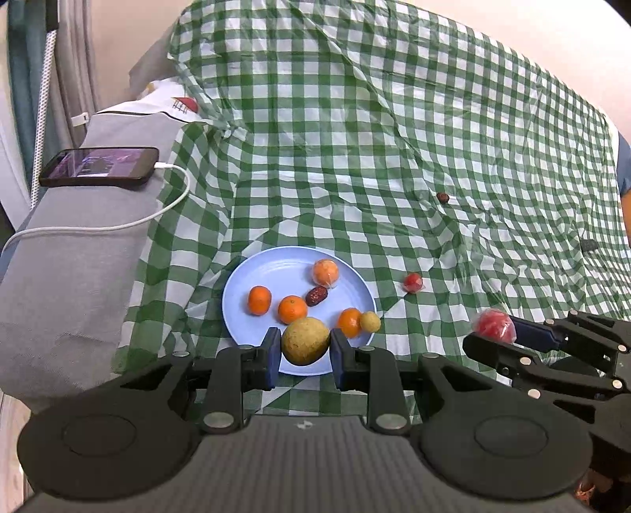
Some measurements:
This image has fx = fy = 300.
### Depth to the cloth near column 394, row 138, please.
62 cm or so.

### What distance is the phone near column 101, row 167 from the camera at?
I'd estimate 27 cm.

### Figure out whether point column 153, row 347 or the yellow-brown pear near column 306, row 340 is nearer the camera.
I'd say the yellow-brown pear near column 306, row 340.

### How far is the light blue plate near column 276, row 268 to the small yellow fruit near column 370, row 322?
It comes to 16 cm.

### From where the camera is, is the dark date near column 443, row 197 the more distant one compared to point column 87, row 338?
yes

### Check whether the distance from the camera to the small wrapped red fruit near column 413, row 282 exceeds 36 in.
no

